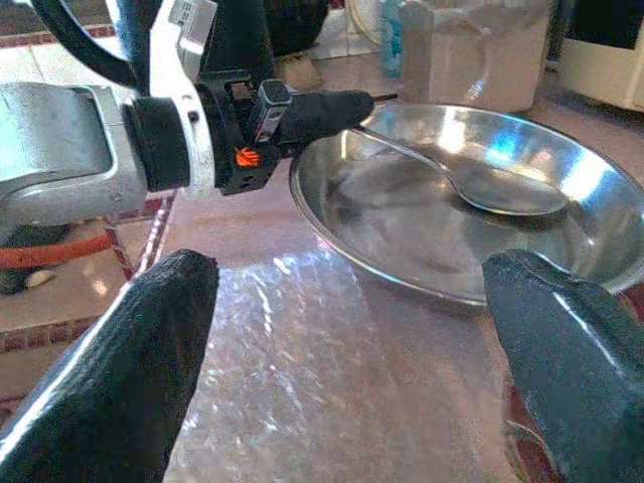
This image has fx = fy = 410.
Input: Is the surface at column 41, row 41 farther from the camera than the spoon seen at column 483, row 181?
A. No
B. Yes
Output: B
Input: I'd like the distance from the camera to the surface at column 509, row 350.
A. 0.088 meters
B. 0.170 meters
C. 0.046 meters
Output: A
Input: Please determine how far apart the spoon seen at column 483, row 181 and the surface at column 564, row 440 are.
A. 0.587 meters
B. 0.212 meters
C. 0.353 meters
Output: B
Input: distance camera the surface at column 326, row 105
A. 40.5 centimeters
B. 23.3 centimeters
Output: B
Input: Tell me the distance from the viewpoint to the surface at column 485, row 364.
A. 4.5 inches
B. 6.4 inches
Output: B
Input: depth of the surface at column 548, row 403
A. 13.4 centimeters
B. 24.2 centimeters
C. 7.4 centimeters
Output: C
